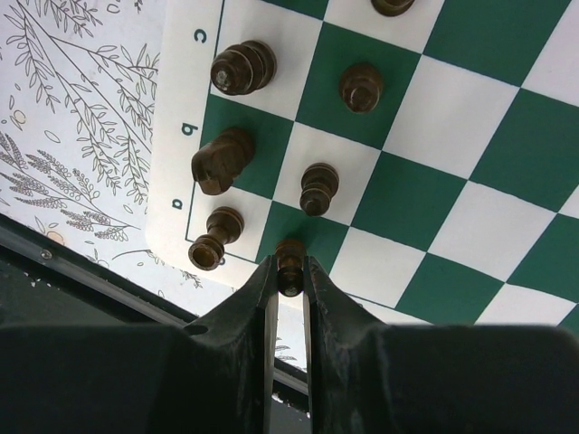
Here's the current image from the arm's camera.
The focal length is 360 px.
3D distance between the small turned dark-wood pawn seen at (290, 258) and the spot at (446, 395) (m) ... 0.126
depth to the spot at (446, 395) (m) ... 0.029
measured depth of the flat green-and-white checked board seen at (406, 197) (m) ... 0.151
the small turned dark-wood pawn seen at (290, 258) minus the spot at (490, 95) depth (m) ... 0.027
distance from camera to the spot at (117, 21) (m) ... 0.138
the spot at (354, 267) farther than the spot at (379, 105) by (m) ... 0.036
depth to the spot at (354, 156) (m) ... 0.146
